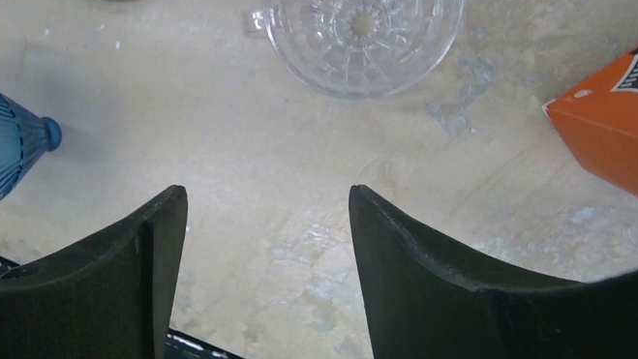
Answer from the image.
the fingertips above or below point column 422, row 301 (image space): Above
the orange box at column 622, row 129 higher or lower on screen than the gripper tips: Higher
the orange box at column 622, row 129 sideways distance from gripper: Right by 17.5 cm
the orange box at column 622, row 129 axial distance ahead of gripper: 5.4 cm
